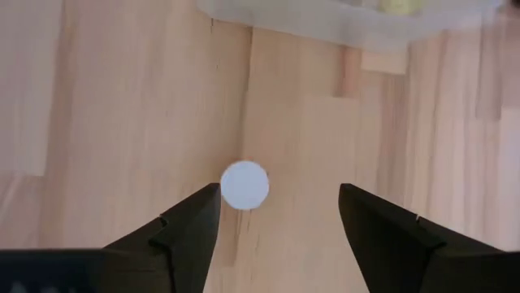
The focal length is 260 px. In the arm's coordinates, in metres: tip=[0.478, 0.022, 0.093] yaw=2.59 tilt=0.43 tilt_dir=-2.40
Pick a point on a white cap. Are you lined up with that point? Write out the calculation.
White cap: at (244, 180)
Going straight down, the gripper lands at: (269, 185)
Error right in the picture ≈ -0.014 m
Error up in the picture ≈ 0.003 m
Picture right, in the arm's axes = (cos(yaw), sin(yaw)) = (cos(2.59), sin(2.59)) = (-0.852, 0.524)
Picture up, in the arm's axes = (-sin(yaw), cos(yaw)) = (-0.524, -0.852)
Move = error right × picture right + error up × picture up = -0.014 × (-0.852, 0.524) + 0.003 × (-0.524, -0.852) = (0.010, -0.010) m
New position = tip + move = (0.478, 0.022) + (0.010, -0.010) = (0.488, 0.012) m
Length of the move = √(0.010² + (-0.010)²) = 0.014 m
Lined up (within 0.02 m)? 0.014 < 0.02, so yes
